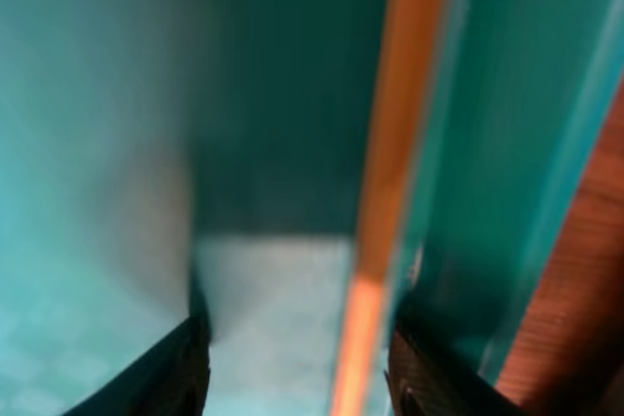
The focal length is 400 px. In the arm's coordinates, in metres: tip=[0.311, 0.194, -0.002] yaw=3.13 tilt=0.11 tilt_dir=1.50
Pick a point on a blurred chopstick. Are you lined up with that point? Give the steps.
Blurred chopstick: at (386, 182)
Where the gripper would land: (296, 328)
Gap right in the picture ≈ 0.018 m
Gap up in the picture ≈ 0.040 m
Picture right, in the arm's axes = (cos(yaw), sin(yaw)) = (cos(3.13), sin(3.13)) = (-1.000, 0.012)
Picture up, in the arm's axes = (-sin(yaw), cos(yaw)) = (-0.012, -1.000)
Move = gap right * picture right + gap up * picture up = 0.018 * (-1.000, 0.012) + 0.040 * (-0.012, -1.000) = (-0.018, -0.040) m
Goal = tip + move = (0.311, 0.194) + (-0.018, -0.040) = (0.293, 0.154) m
Distance to move = sqrt((-0.018)^2 + (-0.040)^2) = 0.044 m
Lined up (within 0.02 m)? 0.044 >= 0.02, so no
